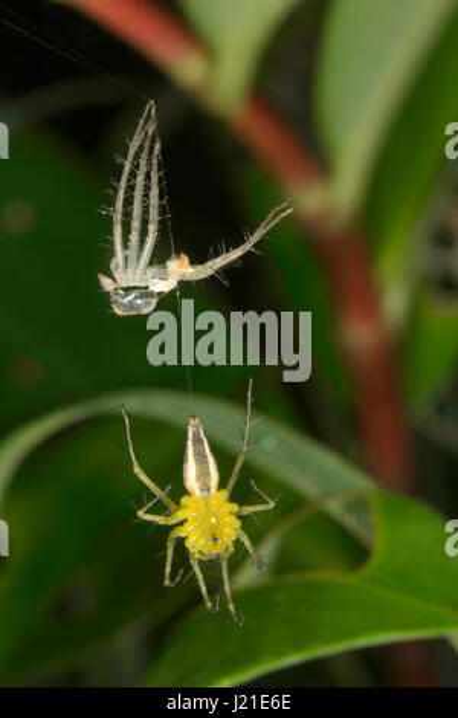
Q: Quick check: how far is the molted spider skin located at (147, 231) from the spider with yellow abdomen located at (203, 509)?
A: roughly 20mm
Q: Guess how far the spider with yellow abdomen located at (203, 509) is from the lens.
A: roughly 112mm
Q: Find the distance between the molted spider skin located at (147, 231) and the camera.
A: roughly 108mm
